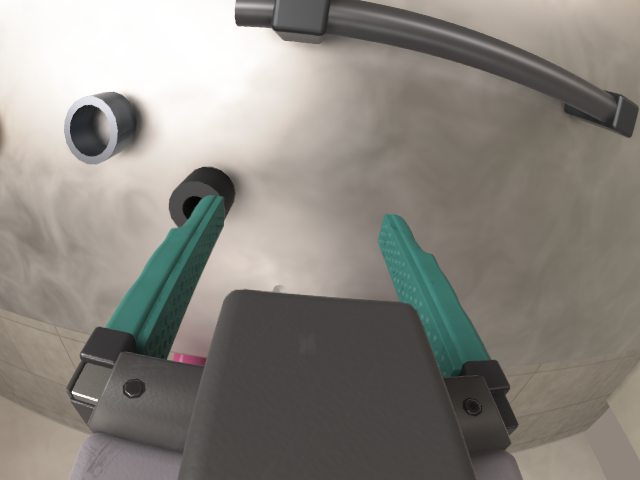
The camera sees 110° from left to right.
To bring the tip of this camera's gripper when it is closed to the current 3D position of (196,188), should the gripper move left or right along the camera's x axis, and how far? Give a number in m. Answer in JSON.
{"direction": "left", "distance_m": 0.065}

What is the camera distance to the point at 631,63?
16.6cm

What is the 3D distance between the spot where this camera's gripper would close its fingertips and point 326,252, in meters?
0.08

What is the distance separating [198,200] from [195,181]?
38mm

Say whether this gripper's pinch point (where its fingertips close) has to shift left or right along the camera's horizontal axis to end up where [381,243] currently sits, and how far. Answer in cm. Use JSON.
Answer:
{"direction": "right", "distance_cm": 3.9}

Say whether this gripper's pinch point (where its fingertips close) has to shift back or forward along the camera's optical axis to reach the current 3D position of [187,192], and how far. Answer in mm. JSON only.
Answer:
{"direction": "forward", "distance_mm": 21}

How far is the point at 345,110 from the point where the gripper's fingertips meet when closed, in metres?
0.08

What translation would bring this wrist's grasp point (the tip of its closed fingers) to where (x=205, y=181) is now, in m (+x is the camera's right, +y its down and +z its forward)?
(-0.060, -0.025, 0.022)

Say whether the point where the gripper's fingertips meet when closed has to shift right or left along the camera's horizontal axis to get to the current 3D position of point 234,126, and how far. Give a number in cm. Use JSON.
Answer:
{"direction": "left", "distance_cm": 4.6}

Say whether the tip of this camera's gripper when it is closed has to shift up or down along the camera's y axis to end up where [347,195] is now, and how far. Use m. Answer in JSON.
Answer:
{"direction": "up", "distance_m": 0.020}

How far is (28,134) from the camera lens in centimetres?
18.7

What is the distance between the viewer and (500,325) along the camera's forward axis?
0.30 m

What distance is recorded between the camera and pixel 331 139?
0.21 metres

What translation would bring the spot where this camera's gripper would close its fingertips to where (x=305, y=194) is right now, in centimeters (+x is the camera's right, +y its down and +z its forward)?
(-0.1, -2.0, 5.7)

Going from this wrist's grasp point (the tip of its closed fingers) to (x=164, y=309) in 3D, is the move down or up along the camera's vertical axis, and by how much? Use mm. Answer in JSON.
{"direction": "down", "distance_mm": 31}

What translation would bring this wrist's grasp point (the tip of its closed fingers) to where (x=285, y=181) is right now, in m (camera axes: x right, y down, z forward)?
(-0.015, -0.029, 0.052)

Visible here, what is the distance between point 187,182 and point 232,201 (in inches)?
1.50

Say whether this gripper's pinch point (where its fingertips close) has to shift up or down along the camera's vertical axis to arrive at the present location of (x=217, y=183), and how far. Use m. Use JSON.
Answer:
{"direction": "up", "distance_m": 0.024}

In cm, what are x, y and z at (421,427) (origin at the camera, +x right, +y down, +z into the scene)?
(1.1, 2.1, 3.2)

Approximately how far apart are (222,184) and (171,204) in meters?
0.04
